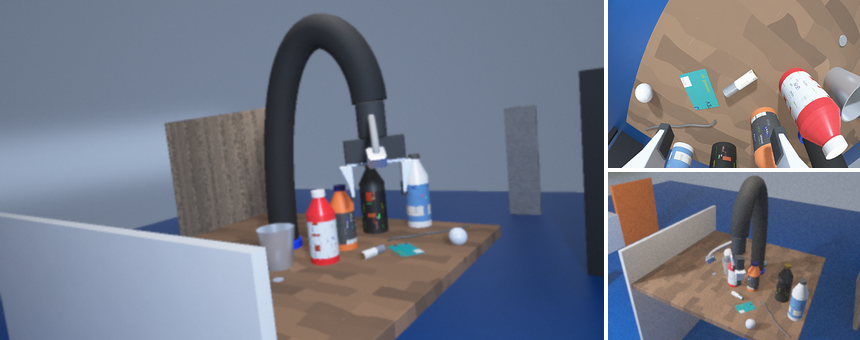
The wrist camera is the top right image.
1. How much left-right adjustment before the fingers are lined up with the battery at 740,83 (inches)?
Looks like 1.0 inches right.
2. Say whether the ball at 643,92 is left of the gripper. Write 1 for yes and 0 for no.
1
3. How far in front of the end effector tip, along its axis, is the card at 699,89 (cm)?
13.2 centimetres along the approach axis.
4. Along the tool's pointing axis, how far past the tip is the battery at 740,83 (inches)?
4.6 inches in the pointing direction.
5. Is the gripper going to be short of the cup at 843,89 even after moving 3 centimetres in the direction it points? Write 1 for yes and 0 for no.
1
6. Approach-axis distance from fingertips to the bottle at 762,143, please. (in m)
About 0.044 metres.
